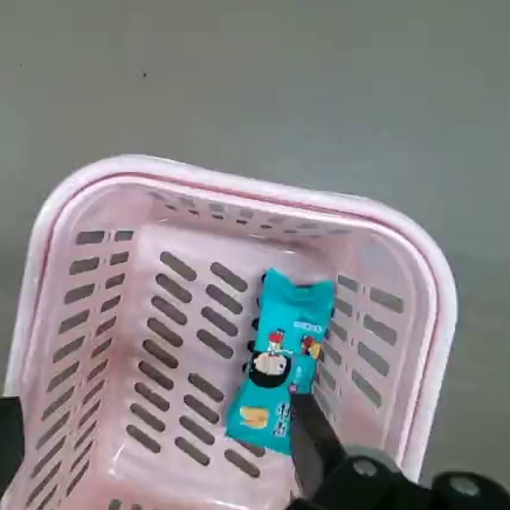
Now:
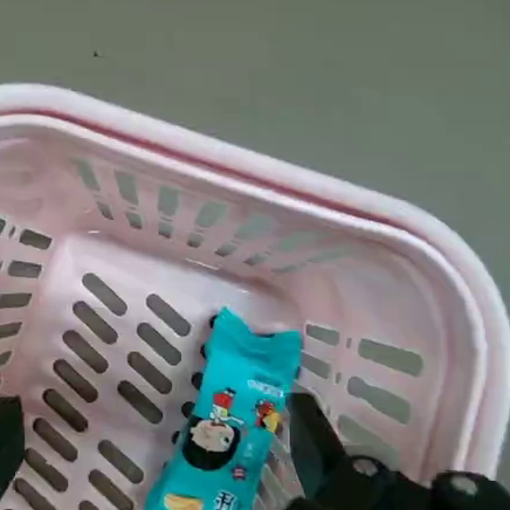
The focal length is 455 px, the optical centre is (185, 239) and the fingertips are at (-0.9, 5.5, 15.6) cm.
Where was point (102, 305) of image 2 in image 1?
[177, 275]
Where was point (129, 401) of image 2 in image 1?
[206, 344]
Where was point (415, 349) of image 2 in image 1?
[400, 296]
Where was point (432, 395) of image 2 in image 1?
[407, 328]
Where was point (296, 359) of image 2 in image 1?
[331, 302]
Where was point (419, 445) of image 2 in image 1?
[400, 359]
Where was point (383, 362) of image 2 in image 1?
[383, 303]
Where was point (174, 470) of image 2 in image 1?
[246, 390]
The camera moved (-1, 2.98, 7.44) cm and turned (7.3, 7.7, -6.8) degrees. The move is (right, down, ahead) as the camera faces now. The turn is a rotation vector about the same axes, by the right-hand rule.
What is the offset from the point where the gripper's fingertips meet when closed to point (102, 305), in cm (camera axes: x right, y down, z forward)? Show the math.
In image 1: (177, 275)
Lens distortion: small
With the camera's turn undone = (177, 275) rotated by (-7.3, -7.7, 6.8) degrees = (107, 330)
Parallax in y = 330 - 305 = 25 px
Pixels from centre = 330 - 239 = 91 px
Depth = (focal length * move down - pixels from centre * move ahead) / parallax = (455 * 2.98 - 91 * 7.44) / 25 = (1355.9 - 677.04) / 25 = 678.86 / 25 = 27.2 cm
Right of the camera = (x - centre x) * depth / focal length = (102 - 185) * 27.2 / 455 = -5.0 cm
Down from the camera = (y - centre y) * depth / focal length = (305 - 239) * 27.2 / 455 = 3.9 cm
Offset = (right, down, depth) - fingertips = (-5.0, 3.9, 27.2) - (-0.9, 5.5, 15.6) = (-4.1, -1.6, 11.6) cm
Is that point where the fingertips would close? no
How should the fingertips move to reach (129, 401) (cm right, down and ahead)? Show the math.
In image 1: (206, 344)
Lens distortion: small
With the camera's turn undone = (206, 344) rotated by (-7.3, -7.7, 6.8) degrees = (128, 406)
Parallax in y = 406 - 401 = 5 px, too small to triangulate
Depth ≈ 27.2 cm
Right of the camera = (x - centre x) * depth / focal length = (129 - 185) * 27.2 / 455 = -3.3 cm
Down from the camera = (y - centre y) * depth / focal length = (401 - 239) * 27.2 / 455 = 9.7 cm
Offset = (right, down, depth) - fingertips = (-3.3, 9.7, 27.2) - (-0.9, 5.5, 15.6) = (-2.4, 4.2, 11.6) cm
Is that point where the fingertips would close? no
